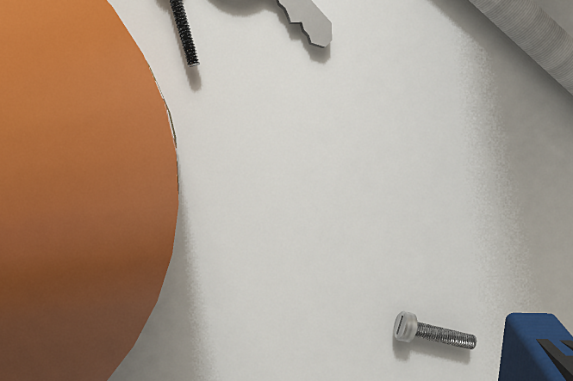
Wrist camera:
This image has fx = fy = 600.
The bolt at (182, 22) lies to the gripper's left.
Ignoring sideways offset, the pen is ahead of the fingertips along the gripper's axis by 4.5 cm.
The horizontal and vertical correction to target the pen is 7.9 cm right and 5.2 cm up.
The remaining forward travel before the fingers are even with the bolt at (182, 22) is 3.2 cm.
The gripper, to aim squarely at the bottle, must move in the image up.
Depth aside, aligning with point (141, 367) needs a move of 2.8 cm left and 1.7 cm down.
